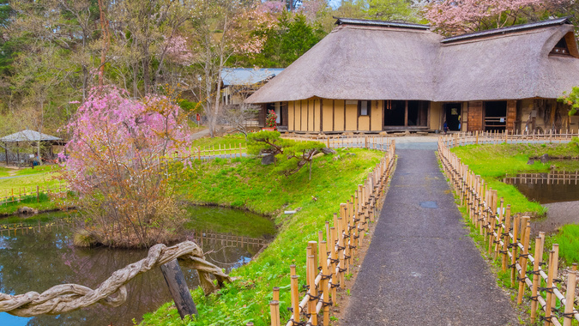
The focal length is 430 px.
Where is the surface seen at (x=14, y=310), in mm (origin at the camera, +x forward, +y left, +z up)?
(4278, 2764, -1473)

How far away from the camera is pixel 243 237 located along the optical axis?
1451 cm

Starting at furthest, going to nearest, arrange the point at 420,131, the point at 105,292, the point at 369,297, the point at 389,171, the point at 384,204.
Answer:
the point at 420,131
the point at 389,171
the point at 384,204
the point at 369,297
the point at 105,292

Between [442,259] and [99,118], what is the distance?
10448mm

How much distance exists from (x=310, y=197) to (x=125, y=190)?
685 centimetres

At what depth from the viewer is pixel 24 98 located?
2844cm

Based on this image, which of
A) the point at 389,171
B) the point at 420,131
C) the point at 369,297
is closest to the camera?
the point at 369,297

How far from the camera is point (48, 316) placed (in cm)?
940

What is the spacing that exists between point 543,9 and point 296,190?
26337 millimetres

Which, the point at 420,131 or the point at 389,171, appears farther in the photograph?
the point at 420,131

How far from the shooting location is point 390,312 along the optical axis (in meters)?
5.73

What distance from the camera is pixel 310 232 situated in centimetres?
1031

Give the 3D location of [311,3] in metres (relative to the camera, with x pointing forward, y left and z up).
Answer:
(44.46, -2.32, 16.81)

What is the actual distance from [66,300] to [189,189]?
1264cm

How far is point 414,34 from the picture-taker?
28.4 m

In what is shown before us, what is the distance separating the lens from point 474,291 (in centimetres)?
635

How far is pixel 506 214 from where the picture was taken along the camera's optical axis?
6898mm

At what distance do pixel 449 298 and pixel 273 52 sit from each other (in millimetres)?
31743

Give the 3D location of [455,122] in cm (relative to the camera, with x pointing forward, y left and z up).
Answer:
(2719, -1042, 259)

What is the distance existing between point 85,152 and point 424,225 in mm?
9538

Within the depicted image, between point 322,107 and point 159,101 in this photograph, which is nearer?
point 159,101

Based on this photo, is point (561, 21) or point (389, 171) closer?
point (389, 171)

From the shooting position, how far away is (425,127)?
26068mm
